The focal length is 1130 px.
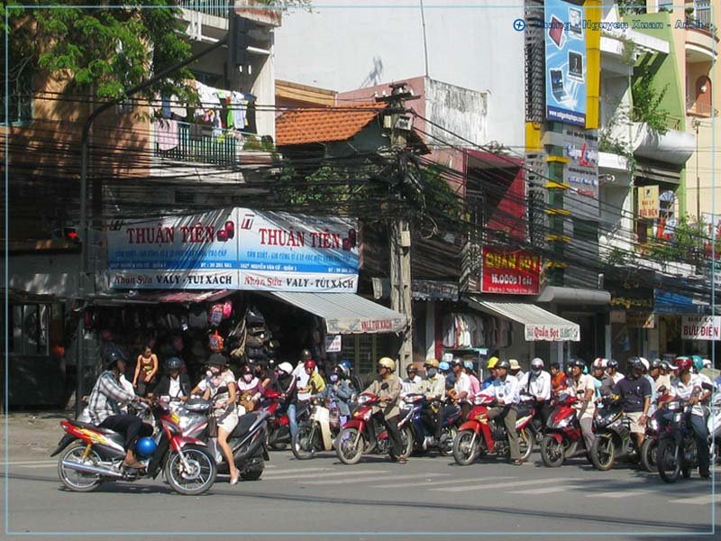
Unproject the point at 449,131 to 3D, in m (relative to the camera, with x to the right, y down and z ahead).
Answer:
(2.21, -3.47, 28.23)

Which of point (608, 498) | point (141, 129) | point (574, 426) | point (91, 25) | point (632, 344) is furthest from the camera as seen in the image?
point (632, 344)

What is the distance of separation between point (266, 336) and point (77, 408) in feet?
16.3

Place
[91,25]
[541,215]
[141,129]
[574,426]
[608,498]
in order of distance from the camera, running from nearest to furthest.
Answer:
1. [608,498]
2. [574,426]
3. [91,25]
4. [141,129]
5. [541,215]

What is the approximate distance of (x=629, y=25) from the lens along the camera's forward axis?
36.1 m

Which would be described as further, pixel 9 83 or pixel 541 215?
pixel 541 215

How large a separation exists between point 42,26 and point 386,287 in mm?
9501

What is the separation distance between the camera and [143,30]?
21.5m

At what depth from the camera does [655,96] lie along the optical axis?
127 feet

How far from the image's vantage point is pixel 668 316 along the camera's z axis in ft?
128

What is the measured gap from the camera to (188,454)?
12711 mm

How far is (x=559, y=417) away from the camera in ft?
56.4

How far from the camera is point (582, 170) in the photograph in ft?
108

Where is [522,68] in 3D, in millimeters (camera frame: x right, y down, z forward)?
(4514, -5646, 31641)

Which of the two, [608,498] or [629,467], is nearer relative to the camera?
[608,498]

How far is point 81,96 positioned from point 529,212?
41.6 feet

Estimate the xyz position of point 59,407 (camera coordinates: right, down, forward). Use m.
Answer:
(-6.54, 2.97, 24.67)

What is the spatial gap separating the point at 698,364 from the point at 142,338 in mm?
10851

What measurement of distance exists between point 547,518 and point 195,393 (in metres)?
6.74

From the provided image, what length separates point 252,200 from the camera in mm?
25047

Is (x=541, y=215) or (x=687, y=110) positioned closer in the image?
(x=541, y=215)

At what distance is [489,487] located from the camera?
570 inches

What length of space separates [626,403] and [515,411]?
6.39ft
